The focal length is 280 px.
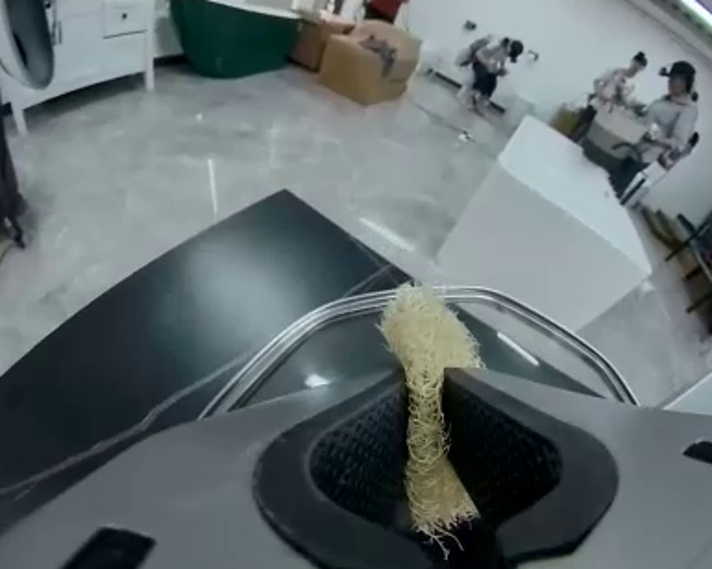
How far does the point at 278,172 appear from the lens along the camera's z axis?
138.7cm

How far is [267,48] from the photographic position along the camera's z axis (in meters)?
1.88

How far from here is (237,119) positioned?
158.0cm

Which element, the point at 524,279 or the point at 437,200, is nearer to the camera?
the point at 524,279

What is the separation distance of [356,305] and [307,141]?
1715 mm

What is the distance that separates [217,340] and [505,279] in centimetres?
116.4

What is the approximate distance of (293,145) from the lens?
1.55 m

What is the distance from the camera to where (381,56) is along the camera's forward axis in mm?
1820

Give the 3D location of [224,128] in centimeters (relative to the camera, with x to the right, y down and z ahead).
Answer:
(-82.1, -88.3, 149.8)

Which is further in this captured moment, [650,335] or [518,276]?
[650,335]

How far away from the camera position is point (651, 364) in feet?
3.79

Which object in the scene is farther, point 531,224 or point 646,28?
point 646,28

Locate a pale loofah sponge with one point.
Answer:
(420, 338)

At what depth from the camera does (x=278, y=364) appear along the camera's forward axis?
14.5 centimetres

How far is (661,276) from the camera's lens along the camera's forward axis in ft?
5.96

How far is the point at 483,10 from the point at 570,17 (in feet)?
4.18

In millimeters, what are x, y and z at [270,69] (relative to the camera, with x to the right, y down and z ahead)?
(-865, -1871, 2106)

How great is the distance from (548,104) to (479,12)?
176.1 cm
